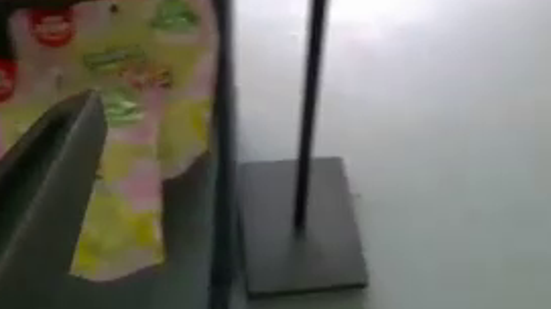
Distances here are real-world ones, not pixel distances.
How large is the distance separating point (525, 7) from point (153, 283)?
1454mm

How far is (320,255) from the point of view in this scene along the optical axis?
119.7 cm

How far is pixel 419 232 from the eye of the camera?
1314 millimetres

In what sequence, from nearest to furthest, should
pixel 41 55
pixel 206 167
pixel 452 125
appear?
1. pixel 41 55
2. pixel 206 167
3. pixel 452 125

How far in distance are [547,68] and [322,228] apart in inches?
31.38

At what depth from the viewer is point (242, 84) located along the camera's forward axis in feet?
4.890

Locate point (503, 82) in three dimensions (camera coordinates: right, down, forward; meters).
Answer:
(0.552, -0.173, 1.583)

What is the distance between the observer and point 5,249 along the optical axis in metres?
0.088

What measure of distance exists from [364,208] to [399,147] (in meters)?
0.181

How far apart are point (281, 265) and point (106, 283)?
0.575m

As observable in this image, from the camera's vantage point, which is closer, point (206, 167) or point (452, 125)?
point (206, 167)

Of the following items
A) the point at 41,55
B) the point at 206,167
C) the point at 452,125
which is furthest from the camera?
the point at 452,125

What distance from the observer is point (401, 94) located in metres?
1.517

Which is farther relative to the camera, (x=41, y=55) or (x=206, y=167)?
(x=206, y=167)

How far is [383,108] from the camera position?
1485 mm

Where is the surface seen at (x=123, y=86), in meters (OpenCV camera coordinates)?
(-0.119, -0.054, 0.536)

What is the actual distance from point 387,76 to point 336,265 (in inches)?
21.29

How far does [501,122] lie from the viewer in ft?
4.934

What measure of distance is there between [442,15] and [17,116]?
1.349 meters

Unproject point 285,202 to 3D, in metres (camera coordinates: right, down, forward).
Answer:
(0.023, 0.090, 1.252)

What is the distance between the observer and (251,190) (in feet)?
4.123

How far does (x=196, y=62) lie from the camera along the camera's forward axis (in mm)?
622

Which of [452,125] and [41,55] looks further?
[452,125]
